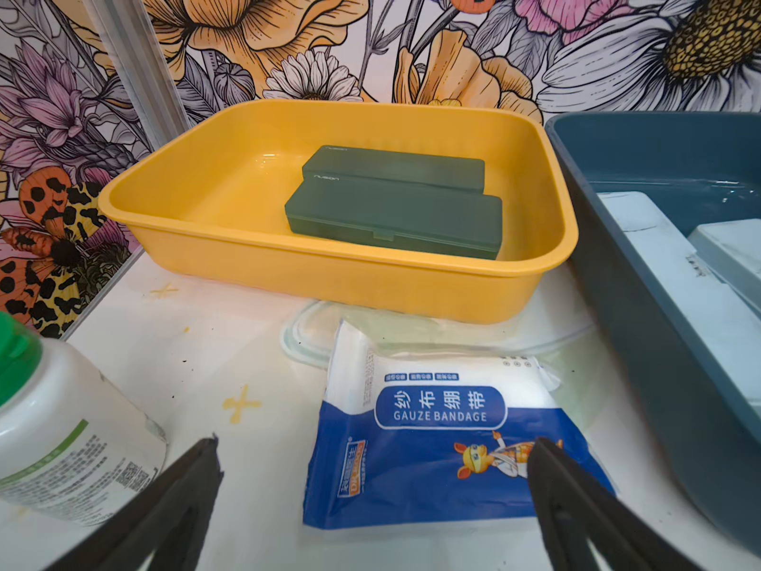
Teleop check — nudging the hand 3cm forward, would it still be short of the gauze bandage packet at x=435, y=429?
yes
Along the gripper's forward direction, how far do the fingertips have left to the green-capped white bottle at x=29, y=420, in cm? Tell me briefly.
Approx. 1.7cm.
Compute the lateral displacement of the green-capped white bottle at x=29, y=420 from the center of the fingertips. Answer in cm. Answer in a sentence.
I'd say 12.2cm left.
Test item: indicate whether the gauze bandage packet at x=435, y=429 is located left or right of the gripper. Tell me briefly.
My answer: right.
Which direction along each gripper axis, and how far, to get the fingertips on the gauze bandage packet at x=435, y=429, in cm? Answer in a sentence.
It's 2.7cm right, 4.0cm down and 4.2cm forward.
